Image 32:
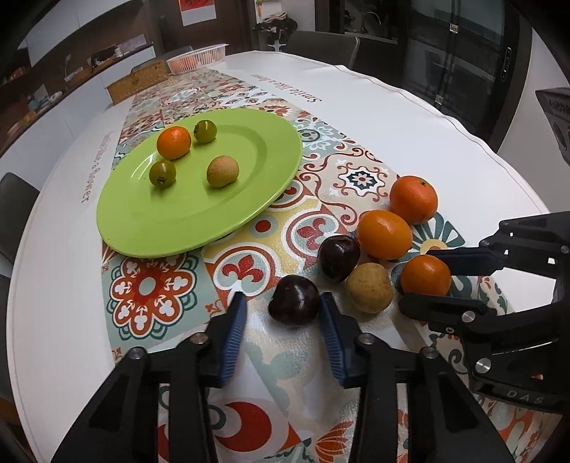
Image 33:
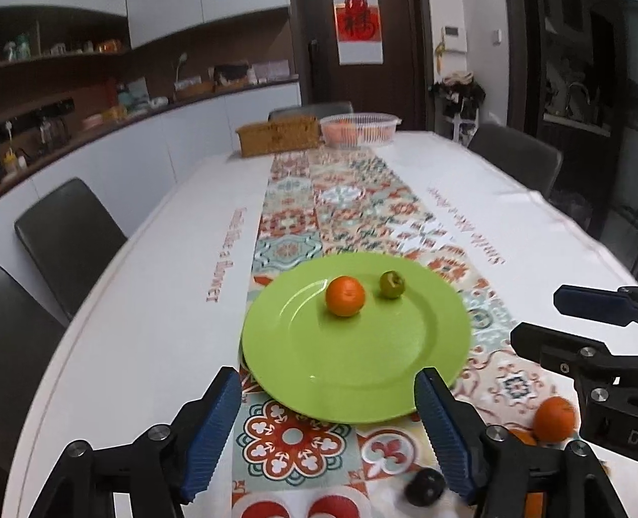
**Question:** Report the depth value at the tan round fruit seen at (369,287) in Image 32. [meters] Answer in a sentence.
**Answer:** The distance between the lens and the tan round fruit seen at (369,287) in Image 32 is 0.106 metres.

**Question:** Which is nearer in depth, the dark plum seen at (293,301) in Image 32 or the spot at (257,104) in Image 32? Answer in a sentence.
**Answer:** Of the dark plum seen at (293,301) in Image 32 and the spot at (257,104) in Image 32, nearest the camera position is the dark plum seen at (293,301) in Image 32.

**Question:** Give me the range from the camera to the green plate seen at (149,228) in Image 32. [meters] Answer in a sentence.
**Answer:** The range from the camera to the green plate seen at (149,228) in Image 32 is 0.153 metres.

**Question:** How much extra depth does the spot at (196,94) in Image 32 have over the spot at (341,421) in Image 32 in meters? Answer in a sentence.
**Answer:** The distance from the camera to the spot at (196,94) in Image 32 exceeds that to the spot at (341,421) in Image 32 by 0.286 metres.

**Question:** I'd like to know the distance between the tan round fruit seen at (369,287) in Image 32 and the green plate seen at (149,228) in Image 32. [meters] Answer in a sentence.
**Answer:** The distance separating the tan round fruit seen at (369,287) in Image 32 and the green plate seen at (149,228) in Image 32 is roughly 0.163 metres.

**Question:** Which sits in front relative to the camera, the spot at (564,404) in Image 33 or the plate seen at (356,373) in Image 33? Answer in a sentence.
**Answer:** Depth-wise, of the spot at (564,404) in Image 33 and the plate seen at (356,373) in Image 33, the nearer is the spot at (564,404) in Image 33.

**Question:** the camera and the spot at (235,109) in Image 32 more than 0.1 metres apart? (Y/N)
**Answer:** Y.

